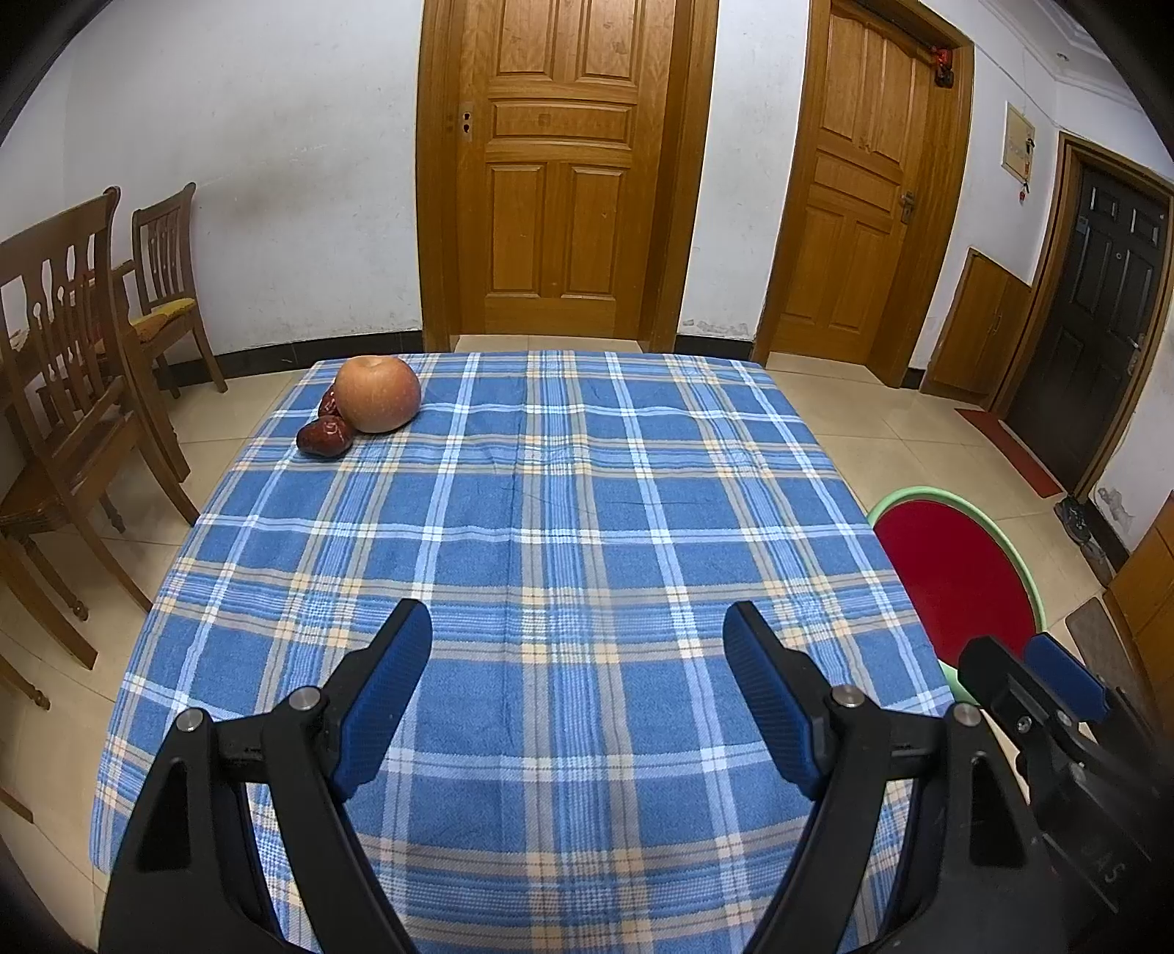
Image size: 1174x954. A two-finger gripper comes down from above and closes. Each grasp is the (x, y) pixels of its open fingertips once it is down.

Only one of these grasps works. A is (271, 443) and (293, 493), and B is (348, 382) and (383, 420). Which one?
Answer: B

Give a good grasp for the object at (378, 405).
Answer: [[329, 401], [426, 385]]

